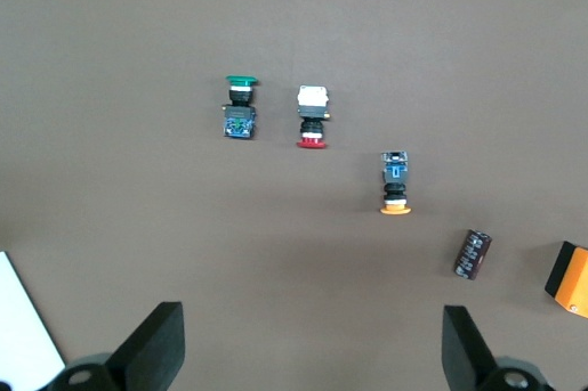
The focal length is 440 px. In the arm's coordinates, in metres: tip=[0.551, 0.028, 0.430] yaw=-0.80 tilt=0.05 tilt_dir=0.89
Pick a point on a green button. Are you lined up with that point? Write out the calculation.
Green button: pixel (240, 105)
Where the gripper would land: (337, 178)
Gap right in the picture ≈ -0.124 m
Gap up in the picture ≈ 0.098 m
Picture right, in the arm's axes = (cos(yaw), sin(yaw)) = (cos(-0.80), sin(-0.80)) = (0.697, -0.717)
Picture up, in the arm's axes = (-sin(yaw), cos(yaw)) = (0.717, 0.697)
Move = gap right × picture right + gap up × picture up = -0.124 × (0.697, -0.717) + 0.098 × (0.717, 0.697) = (-0.016, 0.157) m
New position = tip + move = (0.551, 0.028) + (-0.016, 0.157) = (0.535, 0.185) m
Length of the move = √((-0.016)² + 0.157²) = 0.158 m
Lined up (within 0.02 m)? 0.158 ≥ 0.02, so no
